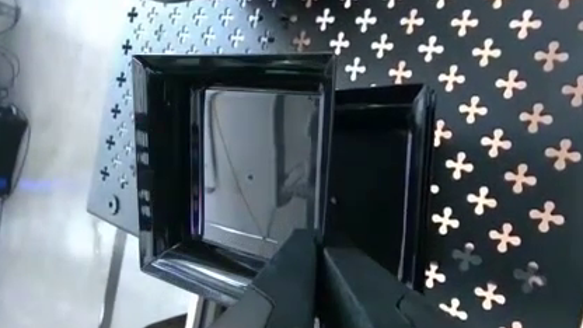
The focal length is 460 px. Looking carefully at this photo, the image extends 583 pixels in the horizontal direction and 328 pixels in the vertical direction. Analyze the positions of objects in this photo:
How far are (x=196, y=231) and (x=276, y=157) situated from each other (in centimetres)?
3.7

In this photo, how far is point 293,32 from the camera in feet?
0.545

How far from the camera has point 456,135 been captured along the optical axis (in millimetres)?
129

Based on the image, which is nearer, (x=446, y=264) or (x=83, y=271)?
(x=446, y=264)

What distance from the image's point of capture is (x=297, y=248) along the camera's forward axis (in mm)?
93

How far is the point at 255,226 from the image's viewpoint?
0.133 meters

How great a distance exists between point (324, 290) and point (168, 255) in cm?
6.1

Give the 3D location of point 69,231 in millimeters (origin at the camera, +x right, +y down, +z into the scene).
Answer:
(-999, 306, 2001)

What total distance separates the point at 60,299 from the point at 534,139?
2270 millimetres

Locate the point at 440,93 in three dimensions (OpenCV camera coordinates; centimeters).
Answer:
(4.3, -2.0, 13.3)

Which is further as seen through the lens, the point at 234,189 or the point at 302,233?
the point at 234,189

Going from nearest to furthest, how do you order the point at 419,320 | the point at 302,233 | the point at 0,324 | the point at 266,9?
1. the point at 419,320
2. the point at 302,233
3. the point at 266,9
4. the point at 0,324

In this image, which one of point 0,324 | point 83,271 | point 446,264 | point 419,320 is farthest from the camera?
point 0,324

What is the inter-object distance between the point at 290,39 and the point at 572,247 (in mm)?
110

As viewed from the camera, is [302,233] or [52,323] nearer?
[302,233]

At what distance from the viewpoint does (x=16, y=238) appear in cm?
228.7

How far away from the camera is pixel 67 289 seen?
6.484 ft

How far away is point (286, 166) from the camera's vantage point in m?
0.128

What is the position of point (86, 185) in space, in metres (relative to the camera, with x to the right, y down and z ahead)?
(-0.893, 0.095, 1.943)

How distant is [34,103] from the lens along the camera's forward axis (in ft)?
7.388

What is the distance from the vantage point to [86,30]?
2021mm

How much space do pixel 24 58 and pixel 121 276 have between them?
135.8cm

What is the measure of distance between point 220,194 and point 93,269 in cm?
196.2
